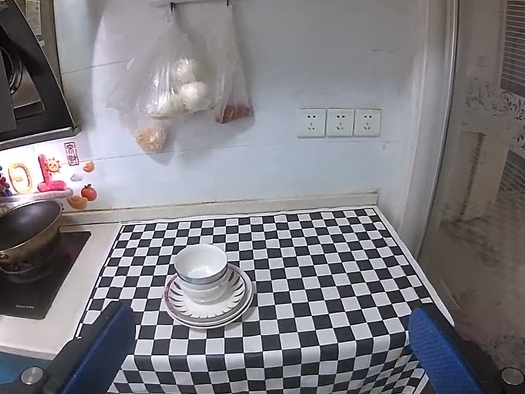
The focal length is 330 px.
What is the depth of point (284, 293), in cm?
70.7
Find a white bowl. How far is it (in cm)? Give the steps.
Location: (200, 265)
Edges: (175, 270), (226, 258)
Apparent size = √((226 - 175)² + (270 - 258)²) = 52 px
Physical size ≈ 10.7 cm
Distance from the camera = focal length × physical size / apparent size = 330 × 10.7 / 52 = 67.9 cm
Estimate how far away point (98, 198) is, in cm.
93.5
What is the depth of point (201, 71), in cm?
71.9
